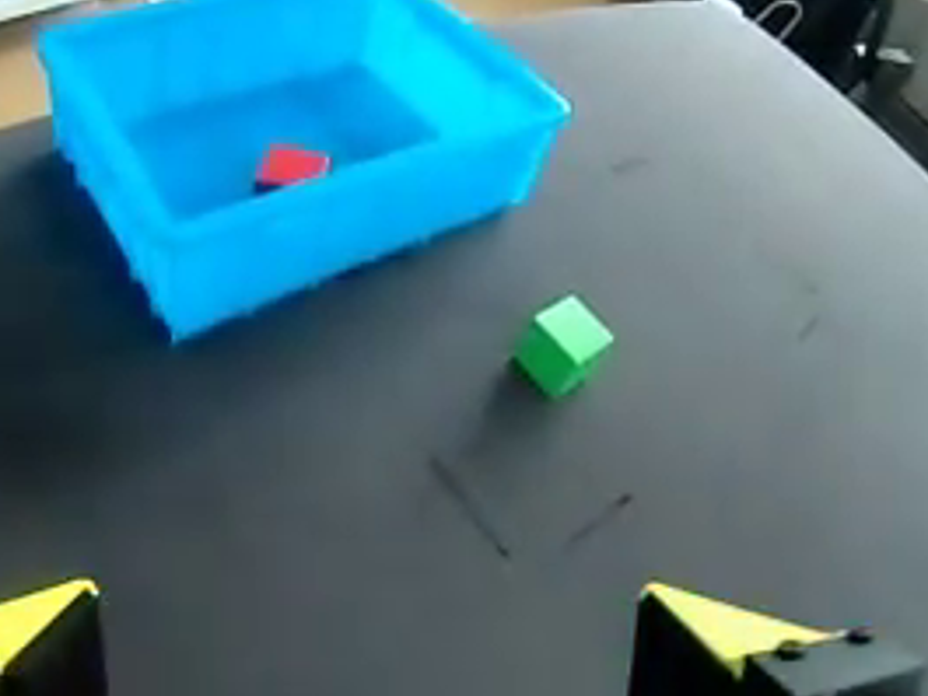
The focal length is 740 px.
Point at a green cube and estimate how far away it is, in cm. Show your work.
Position in the image: (562, 344)
Opposite edges: (533, 377), (594, 315)
Size in the image = √((594 − 533)² + (377 − 315)²) = 87 px
Actual size ≈ 4.0 cm
Distance from the camera = focal length × actual size / size in the image = 740 × 4.0 / 87 = 34.0 cm
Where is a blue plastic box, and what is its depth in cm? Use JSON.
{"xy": [351, 68], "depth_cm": 46.3}
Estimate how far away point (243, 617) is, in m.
0.245
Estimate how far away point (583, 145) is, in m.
0.468
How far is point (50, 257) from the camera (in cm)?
33.1
